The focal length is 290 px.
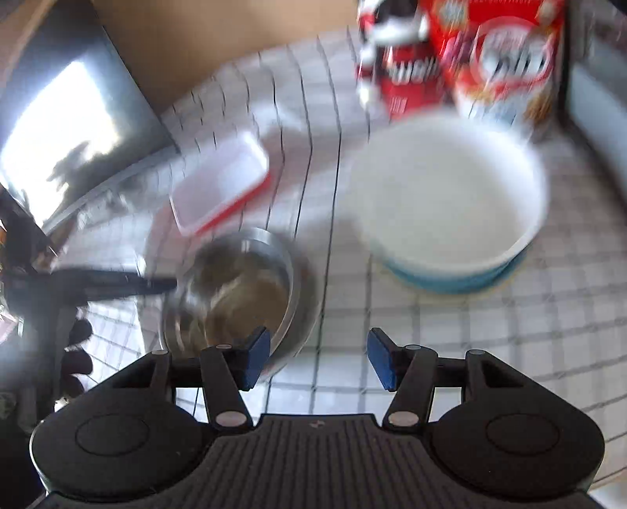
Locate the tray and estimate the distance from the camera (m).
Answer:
(223,180), 0.477 m

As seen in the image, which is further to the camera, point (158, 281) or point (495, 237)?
point (158, 281)

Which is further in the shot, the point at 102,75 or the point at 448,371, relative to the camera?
the point at 102,75

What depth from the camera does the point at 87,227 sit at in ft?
2.009

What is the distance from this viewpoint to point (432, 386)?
0.223ft

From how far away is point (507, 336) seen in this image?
21.8 cm

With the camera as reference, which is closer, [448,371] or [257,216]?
[448,371]

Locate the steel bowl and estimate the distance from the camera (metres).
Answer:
[239,289], 0.347 metres

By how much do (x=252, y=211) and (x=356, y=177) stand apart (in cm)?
24.5

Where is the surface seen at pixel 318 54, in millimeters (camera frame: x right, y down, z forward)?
(0, -323, 383)

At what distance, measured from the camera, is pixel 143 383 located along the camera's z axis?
6.5 cm

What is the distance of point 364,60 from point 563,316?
1.194 feet

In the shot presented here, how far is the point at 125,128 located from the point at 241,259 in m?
0.335

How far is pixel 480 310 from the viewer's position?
243 millimetres

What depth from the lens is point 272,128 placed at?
446 millimetres

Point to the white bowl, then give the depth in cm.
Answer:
(450,195), 23.5 cm

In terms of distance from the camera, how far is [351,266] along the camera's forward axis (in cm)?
32.1

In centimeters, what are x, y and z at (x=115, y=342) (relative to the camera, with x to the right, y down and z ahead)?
(-35.2, 14.9, 40.3)

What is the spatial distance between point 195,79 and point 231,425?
0.555 m

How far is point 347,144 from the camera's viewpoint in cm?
43.6
